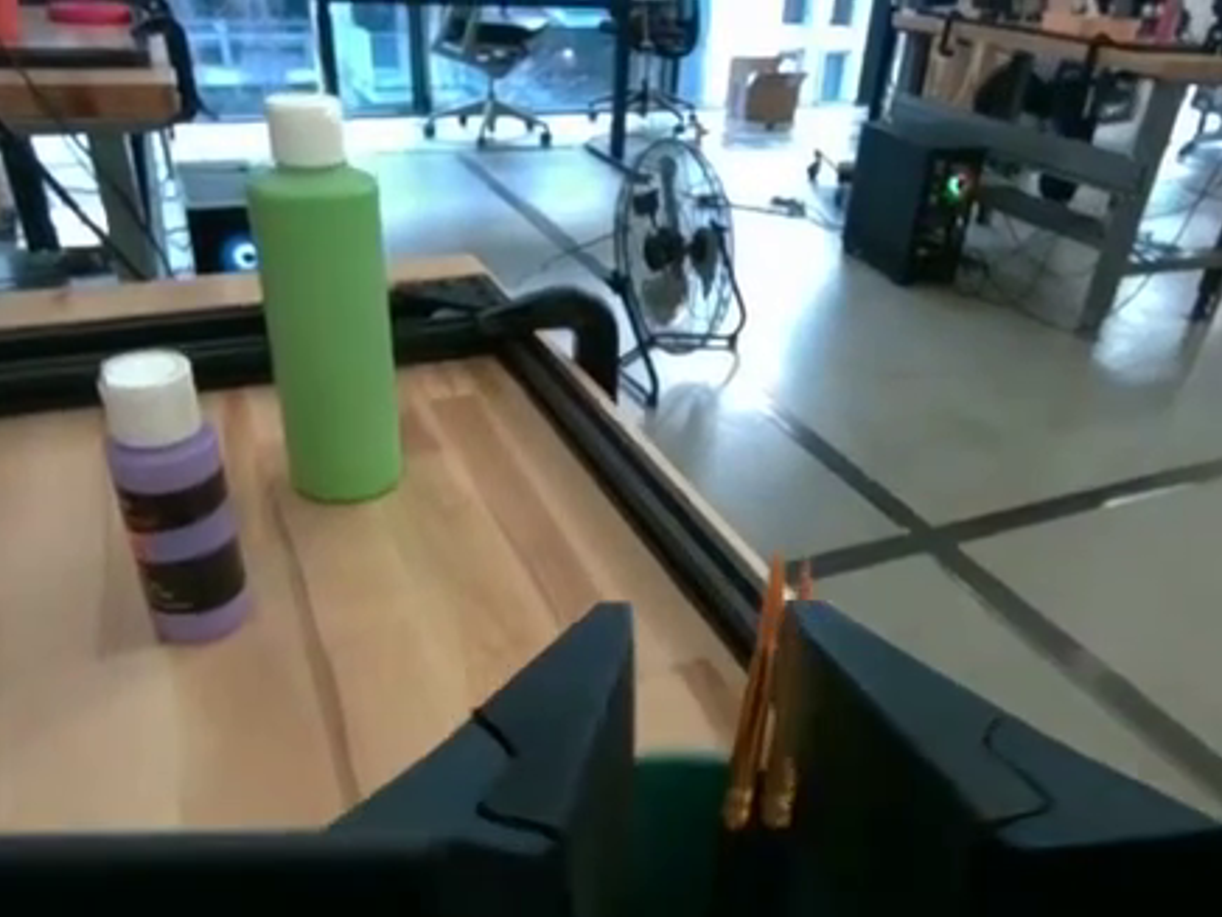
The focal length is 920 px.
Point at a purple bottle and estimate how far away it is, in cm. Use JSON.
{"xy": [169, 472], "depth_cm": 28.9}
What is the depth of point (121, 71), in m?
1.30
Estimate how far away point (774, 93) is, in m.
5.07
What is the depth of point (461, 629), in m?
0.34
